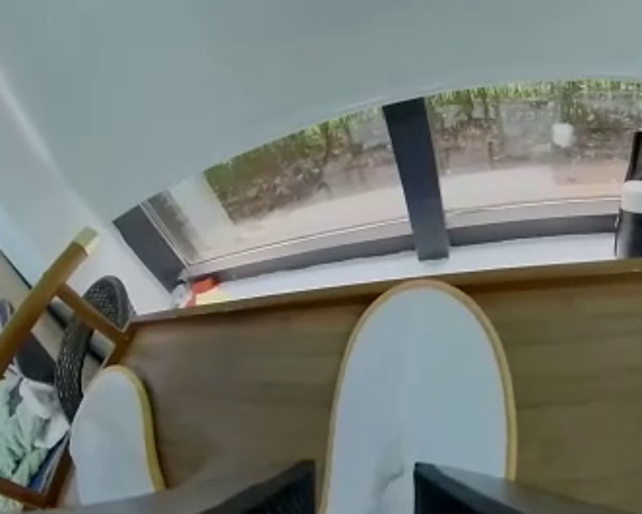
Along the viewing direction, how far away is the spot at (x=359, y=247)? I need it in cm. Answer: Somewhere near 78.3 cm.
Range to the wooden tabletop at (x=627, y=390)? I need it in cm. Answer: 9.5 cm or so.
Please report the distance between the lens and the spot at (x=501, y=464). I need it in cm. Answer: About 10.0 cm.
Depth check: which is nearer the camera, the spot at (x=466, y=109) or the spot at (x=194, y=460)? Answer: The spot at (x=194, y=460) is closer.
Determine whether the spot at (x=255, y=301) or the spot at (x=212, y=445) is closer to the camera. Answer: I'd say the spot at (x=212, y=445).
What's the distance to the spot at (x=169, y=452) from the camera position? I need it in cm. Answer: The camera is 20.5 cm from the spot at (x=169, y=452).
